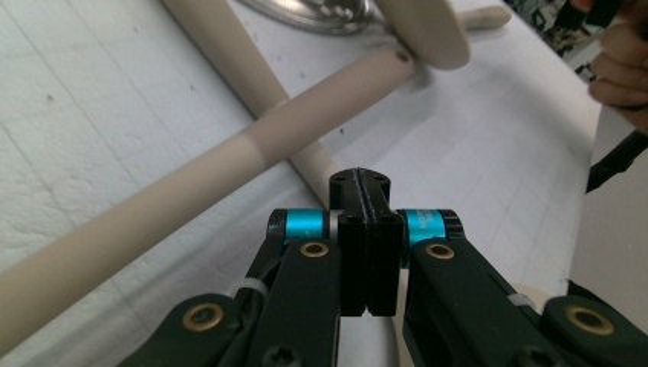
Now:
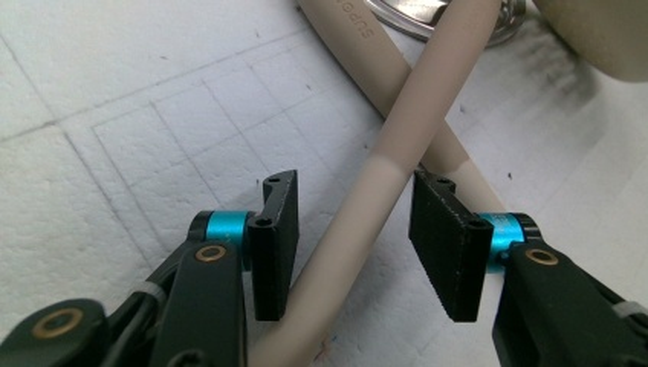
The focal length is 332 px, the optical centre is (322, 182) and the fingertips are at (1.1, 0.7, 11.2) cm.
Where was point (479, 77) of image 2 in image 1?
[324, 54]
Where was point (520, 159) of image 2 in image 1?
[354, 122]
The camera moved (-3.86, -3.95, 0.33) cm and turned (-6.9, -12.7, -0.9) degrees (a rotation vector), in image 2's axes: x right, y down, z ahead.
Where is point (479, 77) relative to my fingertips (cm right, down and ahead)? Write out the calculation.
In image 1: (324, 54)
Lens distortion: small
With the camera's turn undone = (324, 54) rotated by (6.9, 12.7, 0.9) degrees = (404, 2)
Parallax in x = 404 - 479 = -75 px
Pixels from centre = 404 - 322 = 82 px
Depth = (focal length * move right - pixels from centre * move ahead) / parallax = (332 * (-3.86) - 82 * 0.33) / (-75) = (-1281.52 - 27.06) / (-75) = -1308.58 / (-75) = 17.4 cm
Right of the camera = (x - centre x) * depth / focal length = (479 - 322) * 17.4 / 332 = 8.2 cm
Down from the camera = (y - centre y) * depth / focal length = (77 - 182) * 17.4 / 332 = -5.5 cm
From the fingertips = (right, down, depth) - fingertips = (8.2, -5.5, 17.4) - (1.1, 0.7, 11.2) = (7.1, -6.2, 6.2) cm
Is that point where the fingertips would close? no
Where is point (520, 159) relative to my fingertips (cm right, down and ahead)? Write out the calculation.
In image 1: (354, 122)
Lens distortion: small
With the camera's turn undone = (354, 122) rotated by (6.9, 12.7, 0.9) degrees = (435, 77)
Parallax in x = 435 - 520 = -85 px
Pixels from centre = 435 - 322 = 113 px
Depth = (focal length * move right - pixels from centre * move ahead) / parallax = (332 * (-3.86) - 113 * 0.33) / (-85) = (-1281.52 - 37.29) / (-85) = -1318.81 / (-85) = 15.5 cm
Right of the camera = (x - centre x) * depth / focal length = (520 - 322) * 15.5 / 332 = 9.2 cm
Down from the camera = (y - centre y) * depth / focal length = (159 - 182) * 15.5 / 332 = -1.1 cm
From the fingertips = (right, down, depth) - fingertips = (9.2, -1.1, 15.5) - (1.1, 0.7, 11.2) = (8.1, -1.8, 4.3) cm
Is that point where the fingertips would close? no
